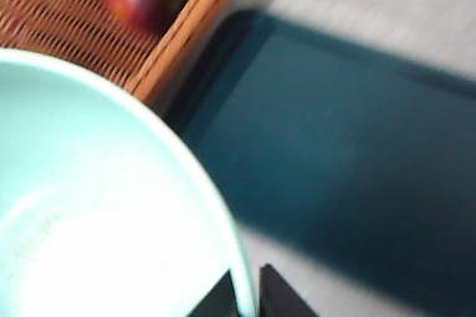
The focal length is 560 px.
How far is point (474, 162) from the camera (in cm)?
35.9
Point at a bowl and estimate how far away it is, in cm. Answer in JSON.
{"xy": [35, 231], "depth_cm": 16.2}
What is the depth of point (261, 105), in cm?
40.6
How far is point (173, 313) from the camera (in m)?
0.155
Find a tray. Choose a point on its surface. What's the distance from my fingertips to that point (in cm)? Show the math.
Where the fingertips would meet: at (253, 284), depth ~ 12.3 cm
Tray: at (428, 182), depth ~ 36.0 cm
Forward = object depth - fingertip depth = 36.0 - 12.3 = 23.7 cm
Right of the fingertips ~ 11.4 cm
Down from the fingertips ~ -0.9 cm
Total distance = sqrt(forward**2 + right**2 + down**2) = sqrt(23.7**2 + 11.4**2 + (-0.9)**2) = 26.3 cm
